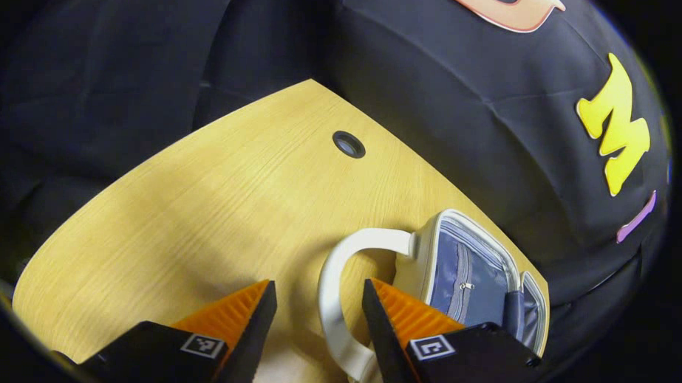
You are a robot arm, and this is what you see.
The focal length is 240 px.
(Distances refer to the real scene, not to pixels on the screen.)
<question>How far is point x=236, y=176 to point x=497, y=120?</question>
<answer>Approximately 43.3 centimetres.</answer>
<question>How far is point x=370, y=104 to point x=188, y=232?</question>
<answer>Approximately 38.0 centimetres.</answer>
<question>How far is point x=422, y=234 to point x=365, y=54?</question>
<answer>Approximately 34.2 centimetres.</answer>
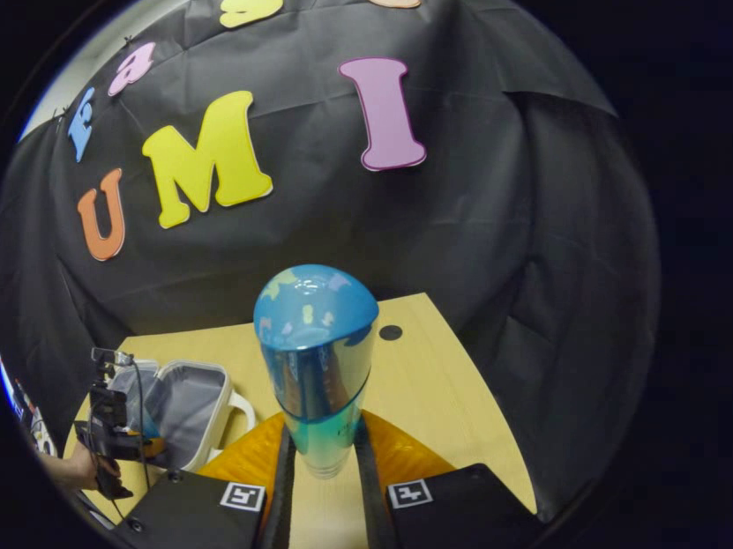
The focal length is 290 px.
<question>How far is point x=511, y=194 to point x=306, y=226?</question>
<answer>Approximately 59.0 centimetres.</answer>
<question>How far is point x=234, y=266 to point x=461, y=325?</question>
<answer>Approximately 74.3 centimetres.</answer>
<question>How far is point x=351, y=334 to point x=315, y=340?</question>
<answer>Approximately 0.9 centimetres.</answer>
